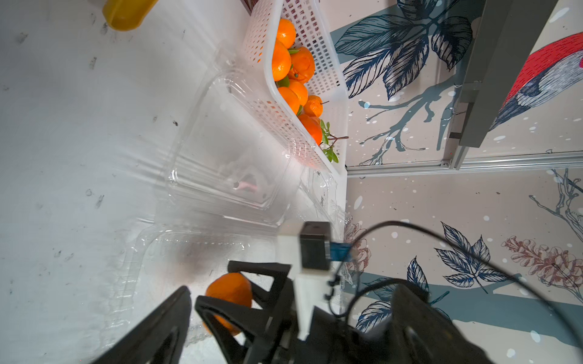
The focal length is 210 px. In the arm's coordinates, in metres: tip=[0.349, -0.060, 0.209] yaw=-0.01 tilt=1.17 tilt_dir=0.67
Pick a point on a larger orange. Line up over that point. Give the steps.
Larger orange: pixel (282, 59)
Spot straight below the gripper: (103, 253)
Gap right in the picture ≈ 0.195 m
Gap up in the picture ≈ 0.283 m
Picture right, in the arm's axes = (cos(yaw), sin(yaw)) = (cos(-0.01), sin(-0.01)) = (1.000, -0.010)
Picture up, in the arm's axes = (-sin(yaw), cos(yaw)) = (0.010, 1.000)
Move = gap right * picture right + gap up * picture up = 0.195 * (1.000, -0.010) + 0.283 * (0.010, 1.000) = (0.198, 0.281) m
New position = tip + move = (0.349, -0.060) + (0.198, 0.281) = (0.547, 0.221) m
Distance to move = sqrt(0.198^2 + 0.281^2) = 0.344 m
Lined up before moving (within 0.02 m)? 0.344 >= 0.02, so no
